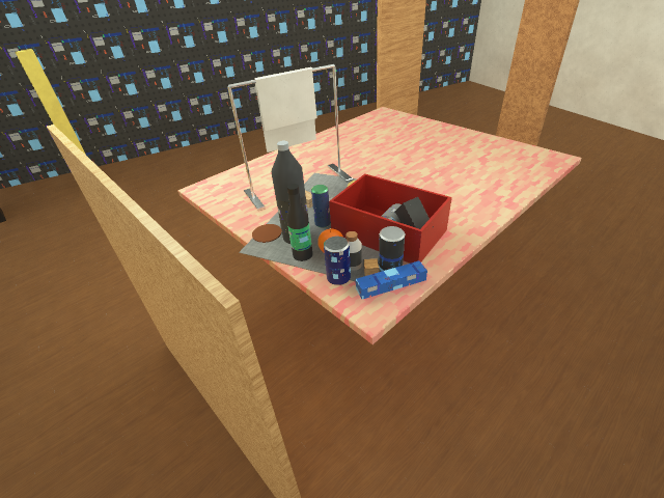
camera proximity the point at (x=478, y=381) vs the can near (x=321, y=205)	The can near (x=321, y=205)
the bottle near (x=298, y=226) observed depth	40.1 inches
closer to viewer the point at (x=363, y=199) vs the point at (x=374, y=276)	The point at (x=374, y=276)
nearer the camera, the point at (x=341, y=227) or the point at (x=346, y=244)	The point at (x=346, y=244)
